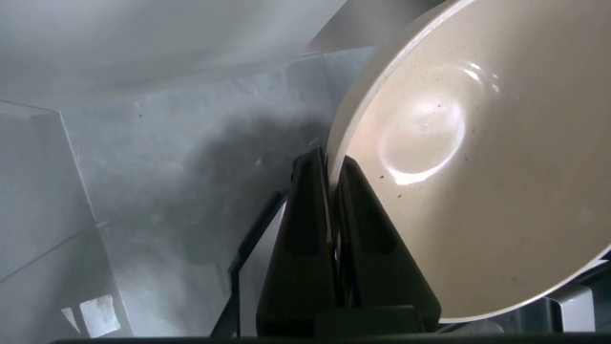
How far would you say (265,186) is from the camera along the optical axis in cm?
72.7

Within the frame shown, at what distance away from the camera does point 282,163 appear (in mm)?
725

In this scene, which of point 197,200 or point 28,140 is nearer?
point 28,140

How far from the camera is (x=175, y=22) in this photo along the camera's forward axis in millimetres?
238

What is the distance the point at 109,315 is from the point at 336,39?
70.7 centimetres

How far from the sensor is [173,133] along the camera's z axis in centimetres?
64.5

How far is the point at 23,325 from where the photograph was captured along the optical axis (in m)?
0.384

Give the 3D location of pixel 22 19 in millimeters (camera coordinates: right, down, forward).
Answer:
(-163, -91, 179)

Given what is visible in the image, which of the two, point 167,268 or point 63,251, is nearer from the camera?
point 63,251

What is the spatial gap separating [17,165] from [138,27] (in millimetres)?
361

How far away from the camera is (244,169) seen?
2.313 feet

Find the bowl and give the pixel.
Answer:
(477, 152)

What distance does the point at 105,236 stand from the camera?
649 mm

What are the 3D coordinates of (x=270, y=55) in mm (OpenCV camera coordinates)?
(-47, -167, 431)

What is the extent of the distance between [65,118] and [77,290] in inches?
12.36

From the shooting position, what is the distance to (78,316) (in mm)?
511

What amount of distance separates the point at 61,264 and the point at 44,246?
0.051m

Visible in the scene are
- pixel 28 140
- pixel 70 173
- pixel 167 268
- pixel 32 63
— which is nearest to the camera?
pixel 32 63
